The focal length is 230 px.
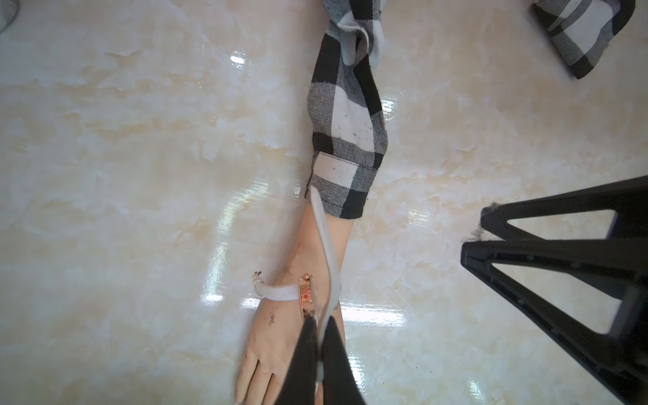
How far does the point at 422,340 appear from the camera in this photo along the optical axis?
0.255 metres

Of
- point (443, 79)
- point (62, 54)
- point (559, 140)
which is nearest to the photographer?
point (62, 54)

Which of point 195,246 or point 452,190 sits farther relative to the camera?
point 452,190

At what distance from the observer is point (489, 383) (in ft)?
0.896

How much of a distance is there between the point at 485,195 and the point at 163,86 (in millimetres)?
346

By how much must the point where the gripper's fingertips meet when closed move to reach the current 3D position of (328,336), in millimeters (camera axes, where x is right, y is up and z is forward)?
(2, 5, -15)

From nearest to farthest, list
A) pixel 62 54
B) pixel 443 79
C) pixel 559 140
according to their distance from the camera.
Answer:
pixel 62 54
pixel 443 79
pixel 559 140

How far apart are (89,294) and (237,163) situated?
16.6cm

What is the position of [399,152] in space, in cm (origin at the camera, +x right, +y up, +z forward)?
(8.2, 4.7, 24.0)

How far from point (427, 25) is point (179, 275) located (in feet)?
1.122

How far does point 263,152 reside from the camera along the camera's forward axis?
0.216m

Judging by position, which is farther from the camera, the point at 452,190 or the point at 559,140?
the point at 559,140

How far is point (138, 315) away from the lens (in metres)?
0.205

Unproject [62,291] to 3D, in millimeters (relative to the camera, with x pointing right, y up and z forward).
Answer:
(-223, -74, 194)

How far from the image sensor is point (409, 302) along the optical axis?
0.822 ft

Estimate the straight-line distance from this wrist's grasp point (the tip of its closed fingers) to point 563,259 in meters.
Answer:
0.119

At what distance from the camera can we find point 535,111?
26.7 centimetres

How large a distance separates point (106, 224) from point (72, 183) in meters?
0.041

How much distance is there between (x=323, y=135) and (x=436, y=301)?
21.7 centimetres

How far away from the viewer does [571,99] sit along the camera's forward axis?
0.901 ft

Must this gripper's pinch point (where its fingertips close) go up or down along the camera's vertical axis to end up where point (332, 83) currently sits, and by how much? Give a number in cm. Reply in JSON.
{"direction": "up", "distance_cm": 13.0}

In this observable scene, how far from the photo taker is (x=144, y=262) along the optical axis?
203mm

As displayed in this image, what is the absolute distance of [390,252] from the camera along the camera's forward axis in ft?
0.800

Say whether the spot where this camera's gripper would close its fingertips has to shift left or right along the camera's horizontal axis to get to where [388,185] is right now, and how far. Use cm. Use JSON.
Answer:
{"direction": "right", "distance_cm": 7.1}

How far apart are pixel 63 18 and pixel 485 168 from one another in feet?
1.372

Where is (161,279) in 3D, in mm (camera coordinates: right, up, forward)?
(-146, -68, 206)

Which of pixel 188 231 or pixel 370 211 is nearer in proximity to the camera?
pixel 188 231
